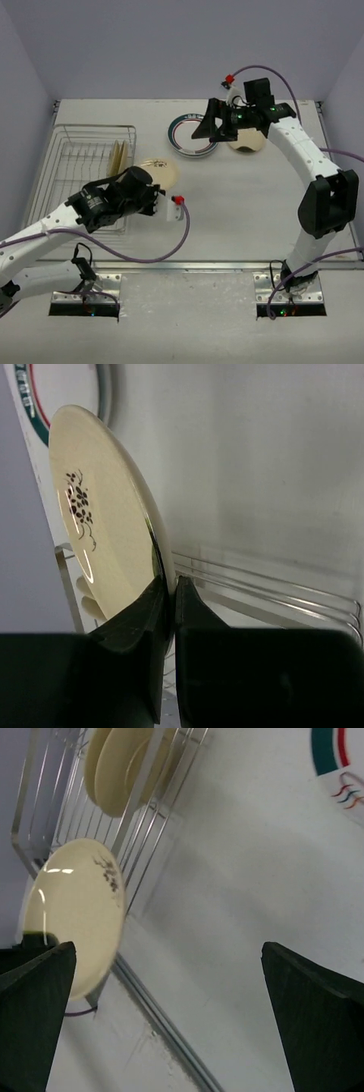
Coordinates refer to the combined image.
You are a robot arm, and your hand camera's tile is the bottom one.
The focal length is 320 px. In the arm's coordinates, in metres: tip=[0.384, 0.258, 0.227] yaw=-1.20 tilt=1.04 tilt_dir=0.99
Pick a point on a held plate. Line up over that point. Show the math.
Held plate: pixel (74, 918)
Going straight down, the gripper lands at: (336, 911)
Offset right in the picture ≈ -0.190 m
Offset up in the picture ≈ -0.005 m
Picture right, in the arm's axes = (cos(yaw), sin(yaw)) = (cos(-1.20), sin(-1.20)) = (0.362, -0.932)
Picture up, in the arm's axes = (-sin(yaw), cos(yaw)) = (0.932, 0.362)
Move = offset right × picture right + offset up × picture up = -0.190 × (0.362, -0.932) + (-0.005) × (0.932, 0.362) = (-0.073, 0.175) m
Target = tip + move = (0.384, 0.258) + (-0.073, 0.175) = (0.311, 0.433) m
Distance to move = √((-0.073)² + 0.175²) = 0.190 m
Lined up already (within 0.02 m)? 0.190 ≥ 0.02, so no
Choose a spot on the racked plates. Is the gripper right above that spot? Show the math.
Racked plates: pixel (127, 751)
Going straight down, the gripper lands at: (336, 911)
Offset right in the picture ≈ -0.182 m
Offset up in the picture ≈ 0.176 m
Picture right, in the arm's axes = (cos(yaw), sin(yaw)) = (cos(-1.20), sin(-1.20)) = (0.362, -0.932)
Picture up, in the arm's axes = (-sin(yaw), cos(yaw)) = (0.932, 0.362)
Move = offset right × picture right + offset up × picture up = -0.182 × (0.362, -0.932) + 0.176 × (0.932, 0.362) = (0.098, 0.233) m
Target = tip + move = (0.384, 0.258) + (0.098, 0.233) = (0.482, 0.491) m
Distance to move = √(0.098² + 0.233²) = 0.253 m
Lined up (within 0.02 m)? 0.253 ≥ 0.02, so no
